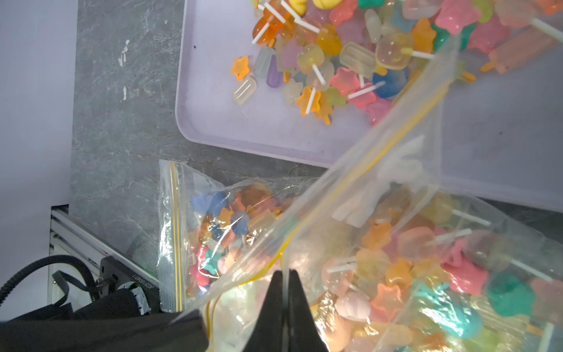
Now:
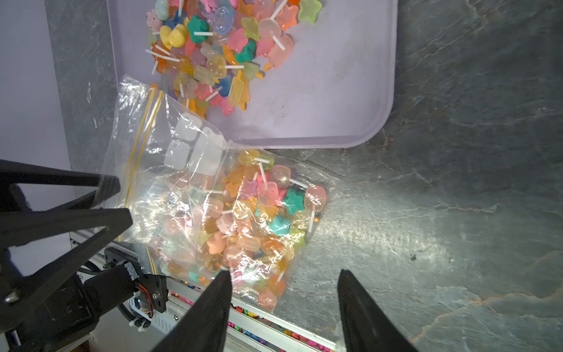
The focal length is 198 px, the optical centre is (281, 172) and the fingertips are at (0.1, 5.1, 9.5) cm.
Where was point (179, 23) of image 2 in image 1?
out of view
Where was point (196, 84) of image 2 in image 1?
[333, 70]
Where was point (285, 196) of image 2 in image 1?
[492, 283]
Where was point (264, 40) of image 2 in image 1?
[496, 25]
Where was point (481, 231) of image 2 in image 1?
out of view
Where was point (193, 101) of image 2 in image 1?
[318, 95]
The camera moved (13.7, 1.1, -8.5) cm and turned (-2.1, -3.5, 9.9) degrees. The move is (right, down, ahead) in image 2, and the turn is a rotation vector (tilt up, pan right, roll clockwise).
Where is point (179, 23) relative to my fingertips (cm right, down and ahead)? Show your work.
Match in image 1: out of view, so can't triangulate
Estimated depth: about 22.1 cm
Right of the camera: about -11.5 cm
Down from the camera: about -15.5 cm
From the fingertips = (right, down, depth) - fingertips = (-11.5, -15.5, 22.1) - (0.1, 5.1, 9.5) = (-11.6, -20.6, 12.6) cm
Between the fingers? no
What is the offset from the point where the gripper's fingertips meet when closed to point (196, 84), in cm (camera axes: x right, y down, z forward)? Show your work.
Match in image 1: (333, 70)
Lens distortion: small
Corrected for the turn = (333, 70) rotated by (2.1, 3.5, -9.9) degrees = (328, 50)
Parallax in x = 328 - 196 = 132 px
Pixels from centre = 328 - 281 = 47 px
Depth = (focal length * move right - pixels from centre * move ahead) / parallax = (198 * 13.7 - 47 * (-8.5)) / 132 = (2712.6 - (-399.5)) / 132 = 3112.1 / 132 = 23.6 cm
Right of the camera: about -10.3 cm
Down from the camera: about -9.7 cm
From the fingertips = (right, down, depth) - fingertips = (-10.3, -9.7, 23.6) - (0.1, 5.1, 9.5) = (-10.4, -14.8, 14.1) cm
Between the fingers? no
